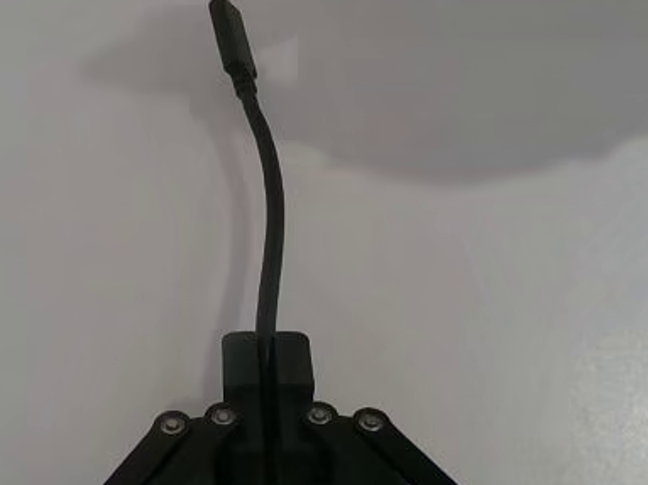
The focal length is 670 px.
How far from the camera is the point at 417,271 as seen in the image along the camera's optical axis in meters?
0.210

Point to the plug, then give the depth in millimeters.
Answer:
(230, 32), 214 millimeters

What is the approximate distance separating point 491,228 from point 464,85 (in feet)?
0.177

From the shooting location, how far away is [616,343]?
202mm

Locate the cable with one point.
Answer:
(274, 218)

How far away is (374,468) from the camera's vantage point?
5.53 inches

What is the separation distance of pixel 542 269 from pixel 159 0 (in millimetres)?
159

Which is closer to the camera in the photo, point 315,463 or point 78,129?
point 315,463

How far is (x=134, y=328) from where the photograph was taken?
7.96 inches

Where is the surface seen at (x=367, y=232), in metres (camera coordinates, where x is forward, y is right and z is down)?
(0.215, 0.013, -0.003)

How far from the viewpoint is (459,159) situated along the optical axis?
227 mm

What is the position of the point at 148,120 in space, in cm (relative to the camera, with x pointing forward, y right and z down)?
(22.7, -6.0, -4.2)

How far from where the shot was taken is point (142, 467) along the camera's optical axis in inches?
5.32

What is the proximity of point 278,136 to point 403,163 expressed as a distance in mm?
42

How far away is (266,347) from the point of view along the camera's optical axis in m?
0.167

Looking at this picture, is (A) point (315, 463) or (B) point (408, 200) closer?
(A) point (315, 463)

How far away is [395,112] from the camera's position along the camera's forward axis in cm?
23.3

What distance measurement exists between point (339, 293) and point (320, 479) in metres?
0.071
